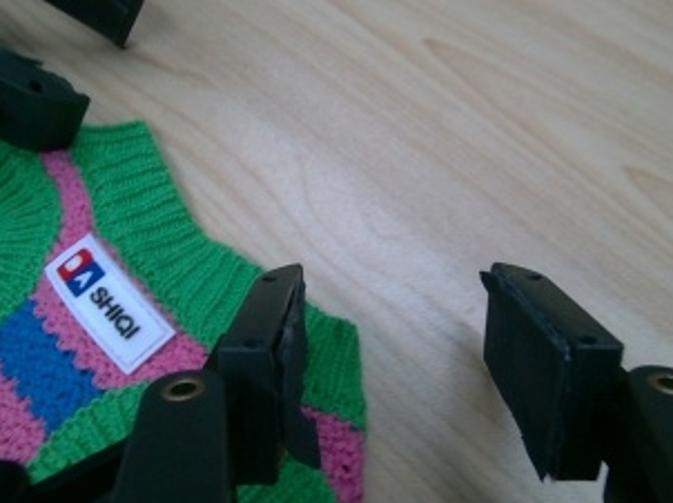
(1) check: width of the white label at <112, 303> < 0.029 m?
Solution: yes
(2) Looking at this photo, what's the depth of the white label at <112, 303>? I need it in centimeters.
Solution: 11.6 cm from the camera.
